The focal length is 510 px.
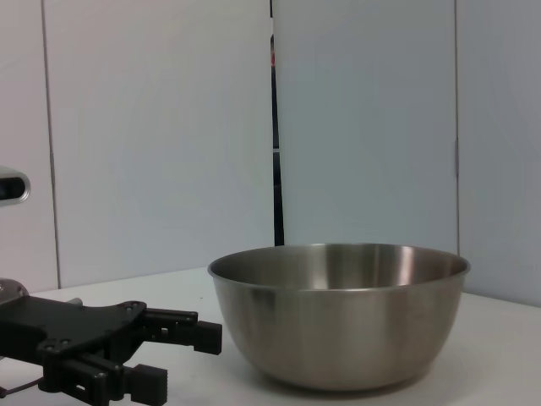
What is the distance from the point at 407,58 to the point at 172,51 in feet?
1.317

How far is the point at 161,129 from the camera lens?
2.928 feet

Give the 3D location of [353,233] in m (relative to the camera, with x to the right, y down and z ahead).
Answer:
(0.133, 0.051, 0.879)

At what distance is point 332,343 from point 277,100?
71.3 centimetres

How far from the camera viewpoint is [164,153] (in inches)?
35.36

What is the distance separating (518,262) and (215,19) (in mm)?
649

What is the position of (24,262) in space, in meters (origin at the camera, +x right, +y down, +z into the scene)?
(-0.381, 0.088, 0.782)

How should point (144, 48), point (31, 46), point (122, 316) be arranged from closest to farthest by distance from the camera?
point (122, 316)
point (31, 46)
point (144, 48)

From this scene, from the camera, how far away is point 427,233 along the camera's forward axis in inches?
29.61

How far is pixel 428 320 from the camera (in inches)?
14.86

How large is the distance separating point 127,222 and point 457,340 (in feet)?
1.867

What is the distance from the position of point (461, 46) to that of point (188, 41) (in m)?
0.467

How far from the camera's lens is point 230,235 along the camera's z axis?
990 mm

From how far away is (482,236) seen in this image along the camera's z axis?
681 mm

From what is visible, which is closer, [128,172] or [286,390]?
[286,390]

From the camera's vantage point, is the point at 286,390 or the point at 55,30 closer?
the point at 286,390

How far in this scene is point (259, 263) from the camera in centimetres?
52.6

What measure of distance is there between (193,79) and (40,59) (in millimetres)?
252

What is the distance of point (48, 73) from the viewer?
781 millimetres

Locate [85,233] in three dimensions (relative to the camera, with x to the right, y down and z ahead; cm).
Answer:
(-30.7, 4.8, 83.2)

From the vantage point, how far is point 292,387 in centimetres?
42.5

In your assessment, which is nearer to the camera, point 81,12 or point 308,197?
point 81,12

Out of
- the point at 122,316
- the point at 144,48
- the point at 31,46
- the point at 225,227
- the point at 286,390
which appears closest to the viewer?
the point at 122,316
